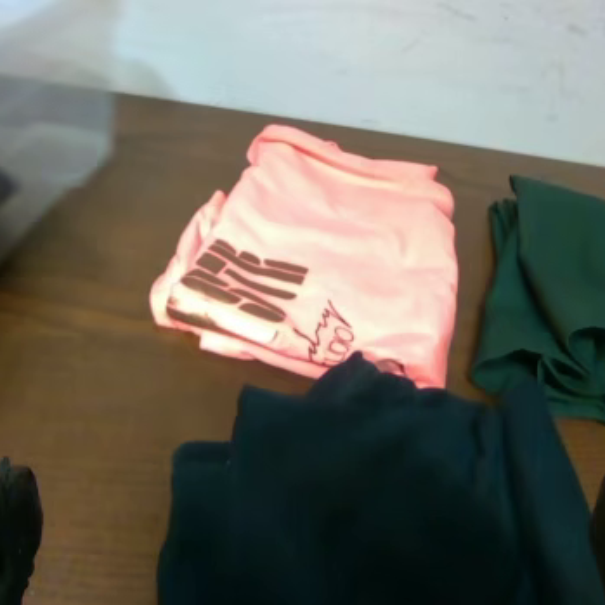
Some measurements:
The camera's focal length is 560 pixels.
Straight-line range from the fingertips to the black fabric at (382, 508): 0.158 m.
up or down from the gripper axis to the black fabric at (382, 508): Down.
